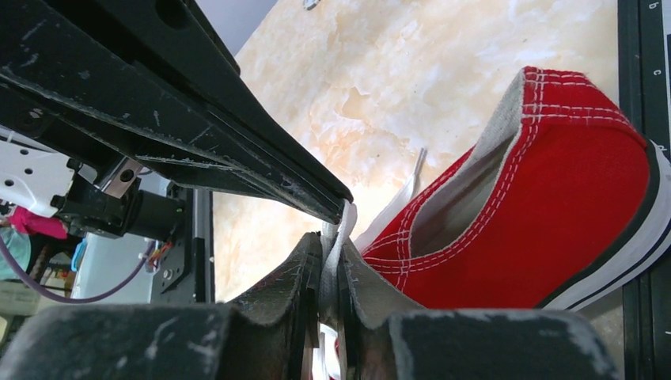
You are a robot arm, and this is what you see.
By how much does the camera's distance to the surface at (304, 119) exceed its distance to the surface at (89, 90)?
By about 284 millimeters.
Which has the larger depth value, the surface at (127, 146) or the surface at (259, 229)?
It's the surface at (259, 229).
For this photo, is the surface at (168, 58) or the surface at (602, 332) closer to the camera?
The surface at (168, 58) is the nearer one.
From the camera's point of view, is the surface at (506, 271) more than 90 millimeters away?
yes
